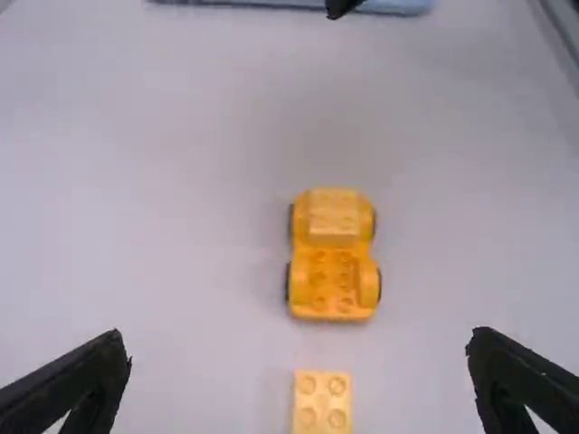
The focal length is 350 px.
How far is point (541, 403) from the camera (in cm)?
6.8
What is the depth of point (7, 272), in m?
0.253
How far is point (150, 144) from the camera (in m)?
0.321
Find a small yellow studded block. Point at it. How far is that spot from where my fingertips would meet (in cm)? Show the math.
Where the fingertips would meet: pixel (299, 348), depth ≈ 9.5 cm
Small yellow studded block: pixel (323, 396), depth ≈ 19.2 cm
Forward = object depth - fingertip depth = 19.2 - 9.5 = 9.7 cm
Right of the fingertips ≈ 1.4 cm
Down from the fingertips ≈ 6.2 cm
Total distance = √(forward² + right² + down²) = √(9.7² + 1.4² + 6.2²) = 11.6 cm
